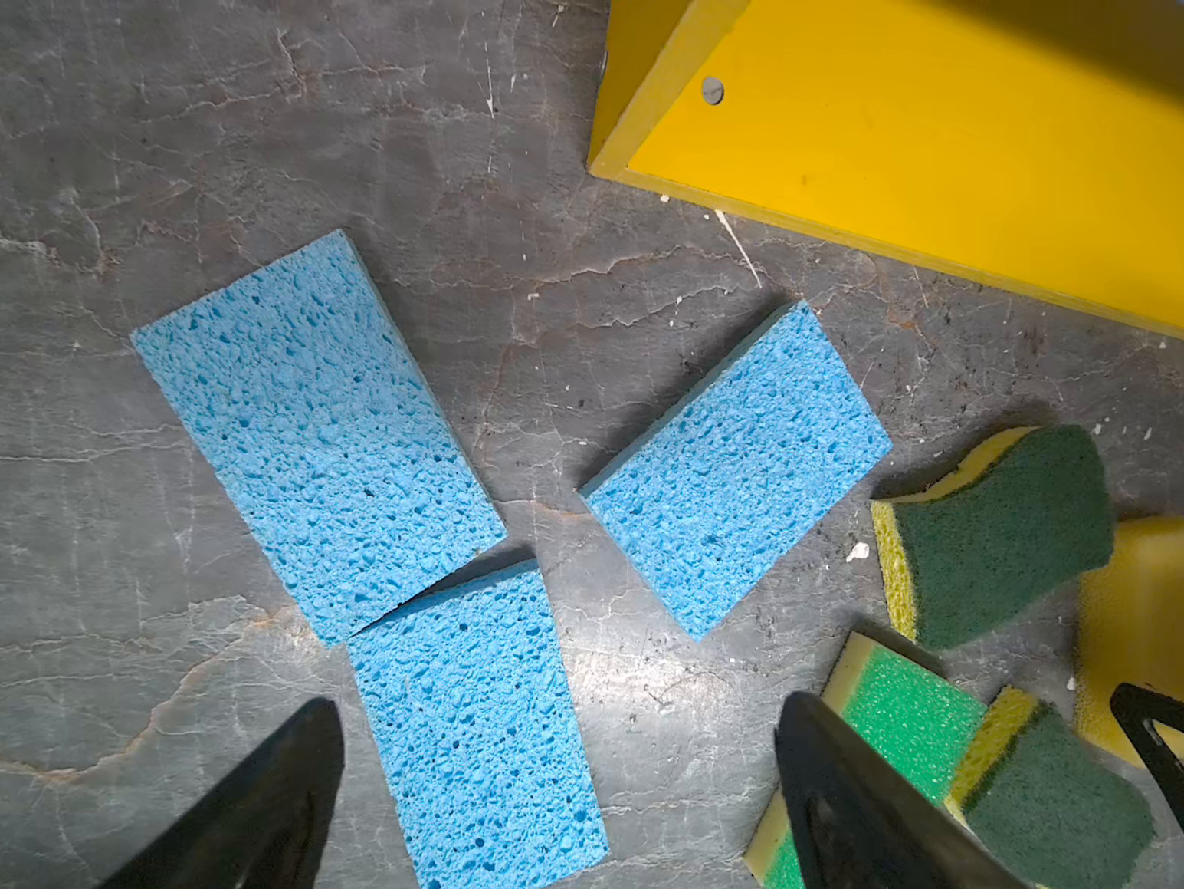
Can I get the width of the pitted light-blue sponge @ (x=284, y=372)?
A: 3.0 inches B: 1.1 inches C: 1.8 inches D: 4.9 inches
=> A
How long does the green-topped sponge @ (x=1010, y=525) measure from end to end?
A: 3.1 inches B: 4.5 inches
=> B
